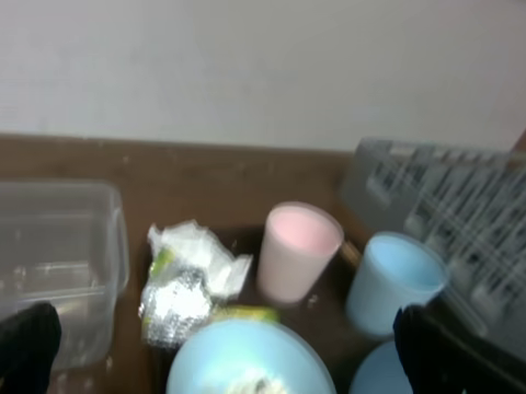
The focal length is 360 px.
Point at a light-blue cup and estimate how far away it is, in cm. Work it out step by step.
Position in the image: (399, 261)
Edges: (371, 334), (417, 242)
Apparent size = sqrt((417 - 371)^2 + (334 - 242)^2) = 103 px
Physical size: about 10.7 cm
Depth = focal length * physical size / apparent size = 360 * 10.7 / 103 = 37.4 cm
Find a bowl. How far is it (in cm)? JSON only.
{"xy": [236, 348], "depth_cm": 29.4}
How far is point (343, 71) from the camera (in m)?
0.663
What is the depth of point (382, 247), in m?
0.379
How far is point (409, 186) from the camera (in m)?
0.458
